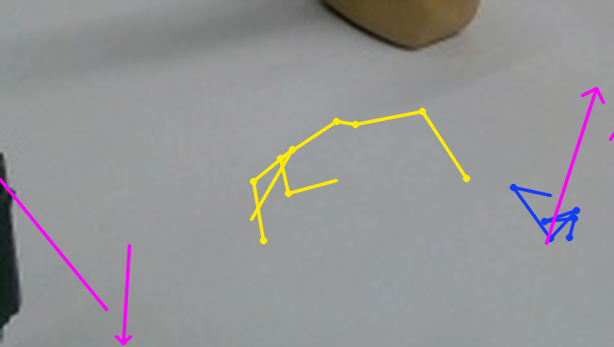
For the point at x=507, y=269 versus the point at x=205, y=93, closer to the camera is the point at x=507, y=269.
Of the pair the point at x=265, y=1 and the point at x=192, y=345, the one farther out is the point at x=265, y=1.
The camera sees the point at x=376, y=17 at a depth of 13.0 inches.
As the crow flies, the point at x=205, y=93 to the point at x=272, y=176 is 2.2 inches.
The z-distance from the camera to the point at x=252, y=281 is 8.2 inches.
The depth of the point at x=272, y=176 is 9.7 inches.
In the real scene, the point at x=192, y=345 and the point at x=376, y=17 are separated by 7.8 inches, point to point.
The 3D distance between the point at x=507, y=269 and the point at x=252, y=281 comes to 3.4 inches.
